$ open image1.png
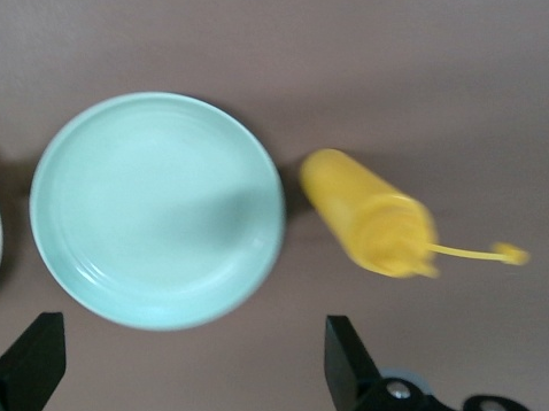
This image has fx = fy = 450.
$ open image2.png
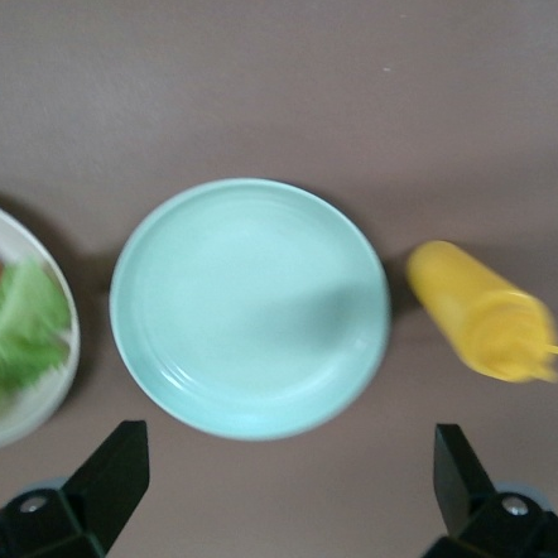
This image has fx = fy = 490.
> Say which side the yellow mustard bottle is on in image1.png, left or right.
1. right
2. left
1
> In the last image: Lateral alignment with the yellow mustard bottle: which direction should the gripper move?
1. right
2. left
1
